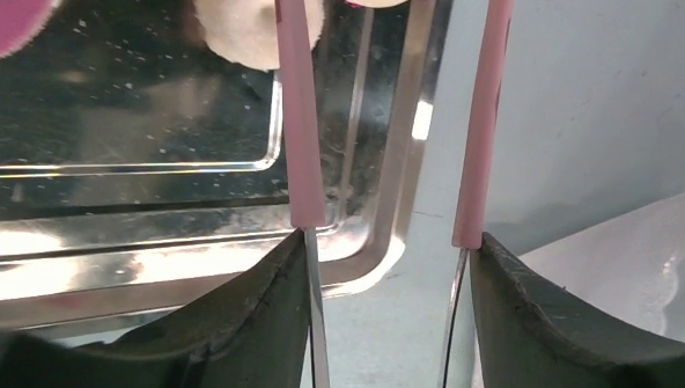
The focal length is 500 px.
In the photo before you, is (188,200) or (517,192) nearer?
(188,200)

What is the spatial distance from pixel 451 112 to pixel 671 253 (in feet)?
1.12

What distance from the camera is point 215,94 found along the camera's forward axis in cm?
25.2

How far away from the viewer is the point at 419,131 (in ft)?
0.96

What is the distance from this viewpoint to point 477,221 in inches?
5.76

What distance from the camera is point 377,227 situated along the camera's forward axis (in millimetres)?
322

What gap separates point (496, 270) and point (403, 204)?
211 millimetres

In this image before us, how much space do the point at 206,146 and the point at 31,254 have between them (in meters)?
0.10

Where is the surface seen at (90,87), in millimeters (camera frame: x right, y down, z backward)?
(-110, -47, -232)

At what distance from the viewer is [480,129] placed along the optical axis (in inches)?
5.84

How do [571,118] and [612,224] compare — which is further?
[612,224]

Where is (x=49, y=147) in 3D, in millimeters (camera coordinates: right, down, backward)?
(-130, -21, -238)

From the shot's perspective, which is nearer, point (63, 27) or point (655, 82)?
point (63, 27)

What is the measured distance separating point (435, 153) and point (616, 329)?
0.25 m

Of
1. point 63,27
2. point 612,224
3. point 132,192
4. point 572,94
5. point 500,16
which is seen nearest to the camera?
point 500,16

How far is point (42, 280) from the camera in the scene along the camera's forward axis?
0.867 feet

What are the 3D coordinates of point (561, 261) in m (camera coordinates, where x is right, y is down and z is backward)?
(0.188, 0.058, -0.408)

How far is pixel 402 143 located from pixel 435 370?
0.22 metres

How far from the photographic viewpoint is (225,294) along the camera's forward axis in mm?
97

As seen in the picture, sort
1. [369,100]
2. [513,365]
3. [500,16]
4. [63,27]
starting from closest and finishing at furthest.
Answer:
[513,365] < [500,16] < [63,27] < [369,100]

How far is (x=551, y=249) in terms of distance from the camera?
39.4 centimetres

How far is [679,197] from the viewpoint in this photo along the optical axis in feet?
1.45

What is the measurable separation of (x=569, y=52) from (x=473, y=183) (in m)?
0.23
